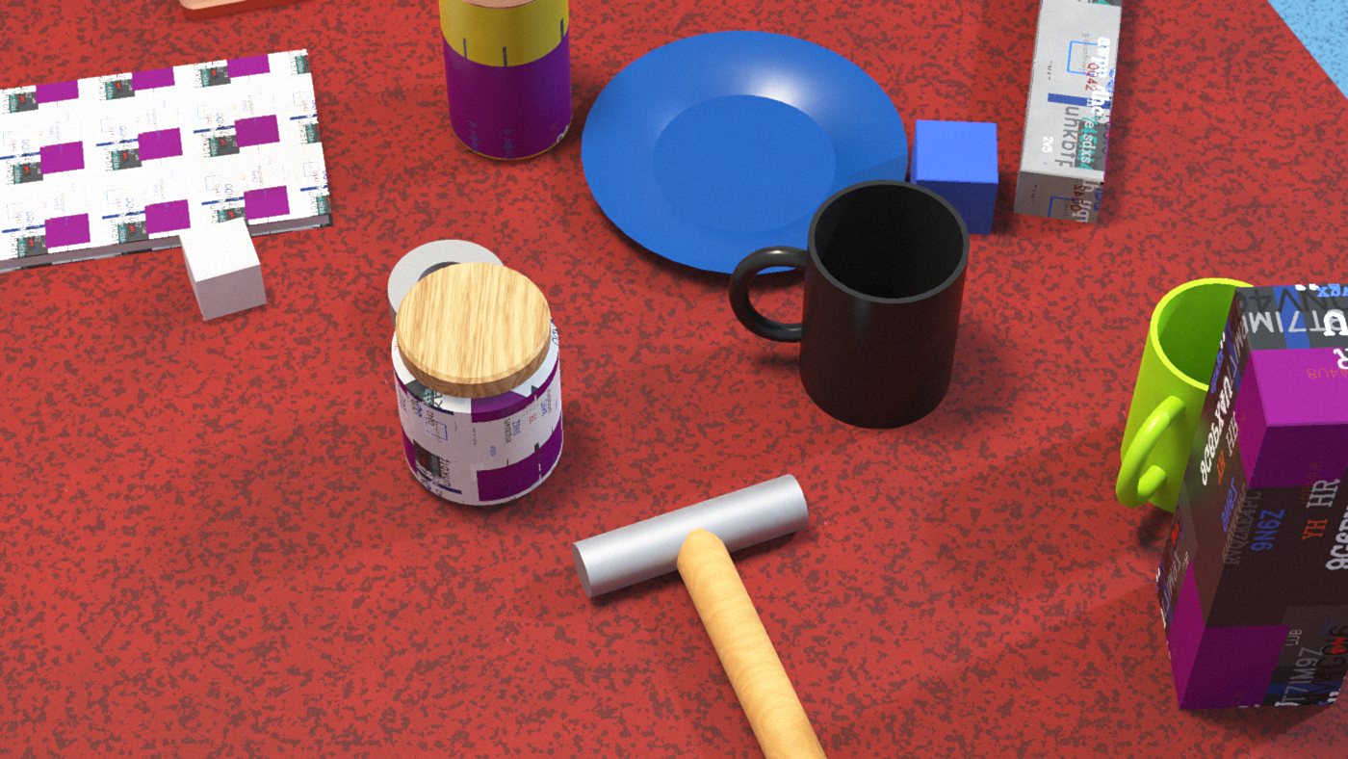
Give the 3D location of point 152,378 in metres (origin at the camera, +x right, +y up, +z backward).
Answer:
(-0.261, 0.001, -1.330)

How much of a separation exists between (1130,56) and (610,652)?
0.476 metres

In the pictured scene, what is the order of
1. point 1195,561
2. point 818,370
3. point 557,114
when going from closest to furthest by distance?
point 1195,561 → point 818,370 → point 557,114

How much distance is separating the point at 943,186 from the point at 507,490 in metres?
0.280

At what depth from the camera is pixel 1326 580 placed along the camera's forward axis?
113.4cm

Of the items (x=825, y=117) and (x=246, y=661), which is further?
(x=825, y=117)

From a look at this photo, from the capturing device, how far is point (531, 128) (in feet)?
4.584

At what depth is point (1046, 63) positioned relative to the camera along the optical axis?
1416 mm

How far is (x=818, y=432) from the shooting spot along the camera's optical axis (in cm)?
131.1

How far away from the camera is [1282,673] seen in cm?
119.5

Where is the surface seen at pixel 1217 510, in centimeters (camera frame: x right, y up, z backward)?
(23.1, -5.5, -112.9)

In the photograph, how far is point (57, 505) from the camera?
128.3cm

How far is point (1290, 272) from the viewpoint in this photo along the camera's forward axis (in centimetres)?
137.5

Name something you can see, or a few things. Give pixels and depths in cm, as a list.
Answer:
- jar (478, 383): 120.5 cm
- box (1265, 510): 108.9 cm

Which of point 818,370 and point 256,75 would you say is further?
point 256,75

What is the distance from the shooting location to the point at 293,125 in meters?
1.419

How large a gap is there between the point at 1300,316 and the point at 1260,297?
0.70 inches

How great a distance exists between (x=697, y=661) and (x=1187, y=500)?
0.774ft
